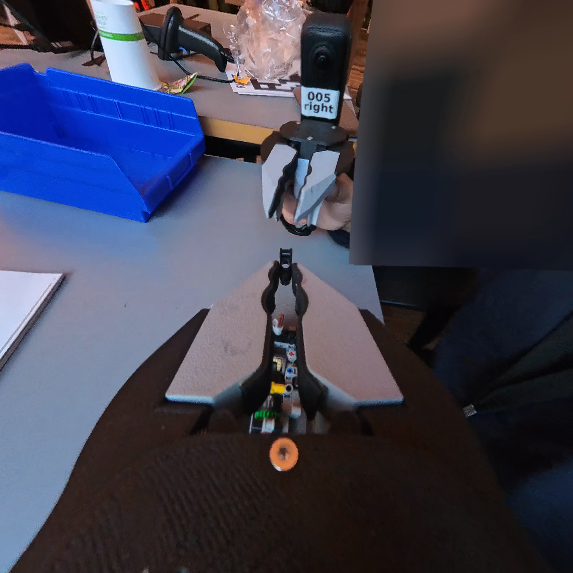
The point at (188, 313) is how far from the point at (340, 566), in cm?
27.0cm.
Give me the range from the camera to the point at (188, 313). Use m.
0.278m.
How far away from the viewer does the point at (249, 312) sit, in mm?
94mm.
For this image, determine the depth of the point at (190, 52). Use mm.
641mm.
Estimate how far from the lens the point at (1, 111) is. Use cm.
37.2cm.
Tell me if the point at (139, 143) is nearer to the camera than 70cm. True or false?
True.
